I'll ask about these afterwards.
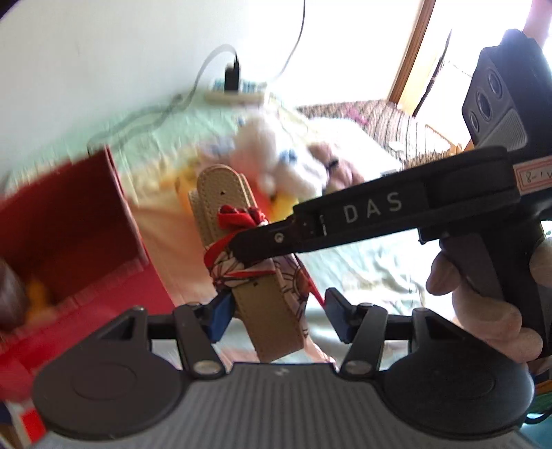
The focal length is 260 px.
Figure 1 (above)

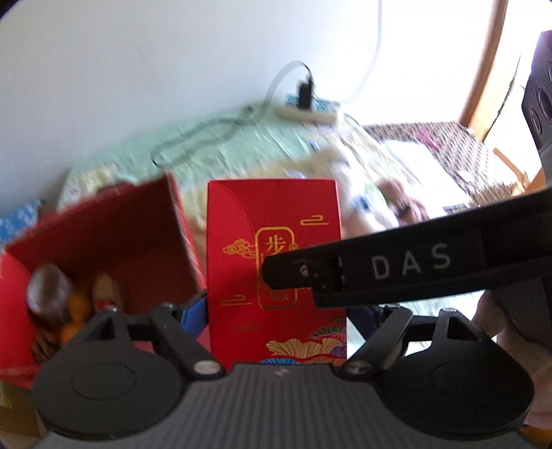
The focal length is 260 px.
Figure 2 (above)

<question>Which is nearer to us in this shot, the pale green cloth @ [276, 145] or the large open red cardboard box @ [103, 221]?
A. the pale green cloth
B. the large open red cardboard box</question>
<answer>B.</answer>
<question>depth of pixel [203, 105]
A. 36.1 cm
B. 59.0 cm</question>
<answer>B.</answer>
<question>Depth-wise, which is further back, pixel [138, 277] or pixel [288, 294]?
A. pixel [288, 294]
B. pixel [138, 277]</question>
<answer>B.</answer>
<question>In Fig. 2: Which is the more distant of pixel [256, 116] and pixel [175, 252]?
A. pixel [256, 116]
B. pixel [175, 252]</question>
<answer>A.</answer>
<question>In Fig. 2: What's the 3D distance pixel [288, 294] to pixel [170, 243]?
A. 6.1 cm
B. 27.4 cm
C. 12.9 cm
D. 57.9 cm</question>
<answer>B.</answer>
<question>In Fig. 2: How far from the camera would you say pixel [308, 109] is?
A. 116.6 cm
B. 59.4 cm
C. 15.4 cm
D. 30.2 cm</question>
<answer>B.</answer>
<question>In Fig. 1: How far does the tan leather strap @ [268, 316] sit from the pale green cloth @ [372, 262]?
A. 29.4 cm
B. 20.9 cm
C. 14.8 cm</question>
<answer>A.</answer>
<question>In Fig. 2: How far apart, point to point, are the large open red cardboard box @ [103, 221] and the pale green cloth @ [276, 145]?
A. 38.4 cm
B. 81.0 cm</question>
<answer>A.</answer>
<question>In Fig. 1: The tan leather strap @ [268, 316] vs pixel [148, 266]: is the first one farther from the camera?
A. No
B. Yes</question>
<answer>A.</answer>
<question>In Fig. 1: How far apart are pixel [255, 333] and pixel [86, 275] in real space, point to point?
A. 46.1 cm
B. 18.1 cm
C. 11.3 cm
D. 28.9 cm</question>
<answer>D.</answer>
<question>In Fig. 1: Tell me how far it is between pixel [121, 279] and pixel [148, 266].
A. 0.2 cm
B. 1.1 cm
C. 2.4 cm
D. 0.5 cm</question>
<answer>C.</answer>
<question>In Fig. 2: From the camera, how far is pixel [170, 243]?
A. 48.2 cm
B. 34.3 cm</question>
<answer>B.</answer>
